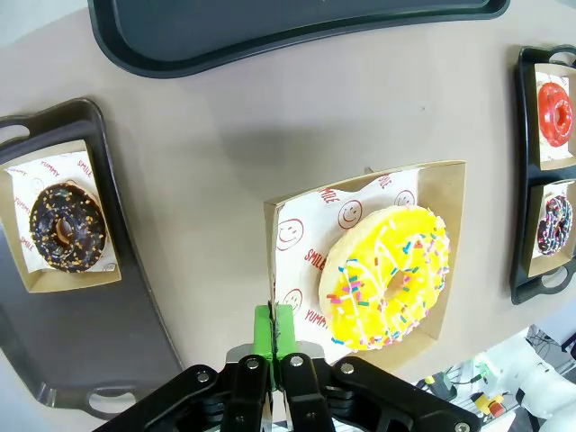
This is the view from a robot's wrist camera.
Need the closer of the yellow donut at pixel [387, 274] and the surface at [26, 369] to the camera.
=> the yellow donut at pixel [387, 274]
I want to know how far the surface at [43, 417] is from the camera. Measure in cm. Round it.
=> about 39 cm
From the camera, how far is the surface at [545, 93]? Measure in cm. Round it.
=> about 31 cm
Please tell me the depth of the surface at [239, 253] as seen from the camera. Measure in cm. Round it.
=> about 35 cm
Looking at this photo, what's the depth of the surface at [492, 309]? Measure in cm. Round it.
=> about 45 cm
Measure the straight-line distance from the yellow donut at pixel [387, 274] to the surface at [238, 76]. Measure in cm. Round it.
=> about 23 cm
